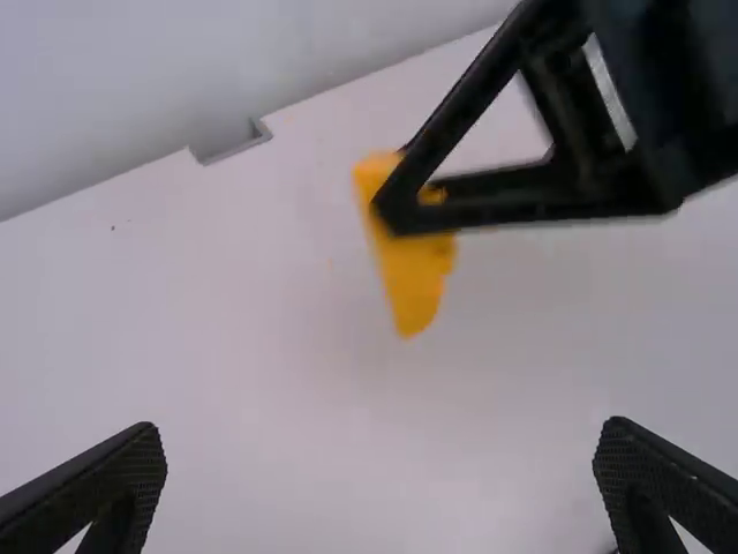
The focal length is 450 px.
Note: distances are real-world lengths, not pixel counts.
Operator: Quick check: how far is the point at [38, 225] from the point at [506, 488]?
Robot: Around 14.3 in.
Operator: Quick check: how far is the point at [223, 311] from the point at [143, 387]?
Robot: Around 2.5 in.
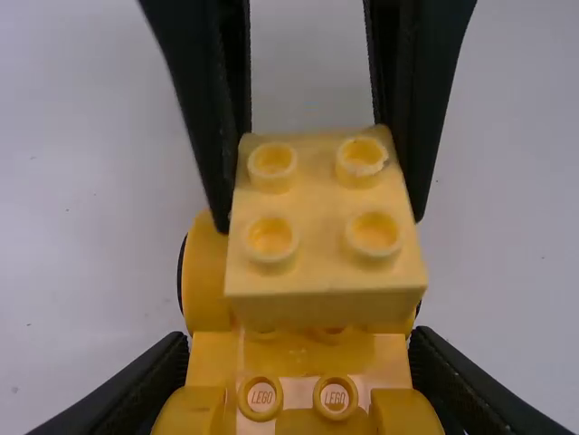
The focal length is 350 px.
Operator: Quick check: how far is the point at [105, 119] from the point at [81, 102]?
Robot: Around 0.7 in.
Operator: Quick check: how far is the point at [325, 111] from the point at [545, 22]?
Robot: Around 5.8 in.
